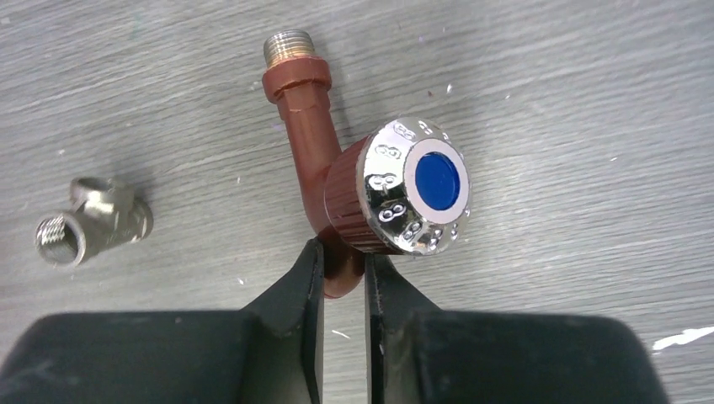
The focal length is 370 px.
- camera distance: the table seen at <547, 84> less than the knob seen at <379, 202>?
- no
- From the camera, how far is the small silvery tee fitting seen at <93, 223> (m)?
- 0.160 m
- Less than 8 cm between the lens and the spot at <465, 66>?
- no
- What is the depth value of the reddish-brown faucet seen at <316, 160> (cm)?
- 13.6 cm
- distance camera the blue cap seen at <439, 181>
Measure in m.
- 0.097 m
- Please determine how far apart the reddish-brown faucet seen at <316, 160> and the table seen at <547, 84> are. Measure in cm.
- 11.1 cm
